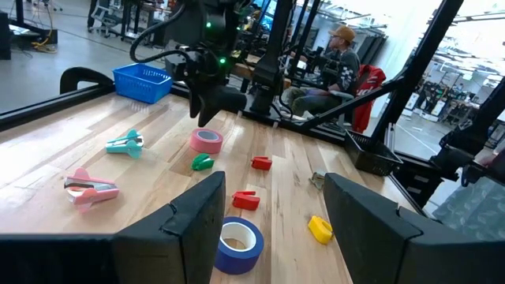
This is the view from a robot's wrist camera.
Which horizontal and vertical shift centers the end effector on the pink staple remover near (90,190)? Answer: left: 0.207 m and down: 0.100 m
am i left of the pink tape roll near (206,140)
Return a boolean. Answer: false
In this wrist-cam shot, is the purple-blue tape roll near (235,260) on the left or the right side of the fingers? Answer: left
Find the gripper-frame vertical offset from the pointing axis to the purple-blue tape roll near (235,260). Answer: down: 0.155 m
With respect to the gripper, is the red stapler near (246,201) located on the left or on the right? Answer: left
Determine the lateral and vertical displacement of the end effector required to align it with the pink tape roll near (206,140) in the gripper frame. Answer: left: 0.105 m and down: 0.108 m
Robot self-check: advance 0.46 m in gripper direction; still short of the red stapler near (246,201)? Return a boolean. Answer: false
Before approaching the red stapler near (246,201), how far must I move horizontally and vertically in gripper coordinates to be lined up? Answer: left: 0.023 m and down: 0.157 m
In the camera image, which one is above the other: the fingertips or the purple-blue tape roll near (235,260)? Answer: the fingertips
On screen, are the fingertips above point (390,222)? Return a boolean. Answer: true
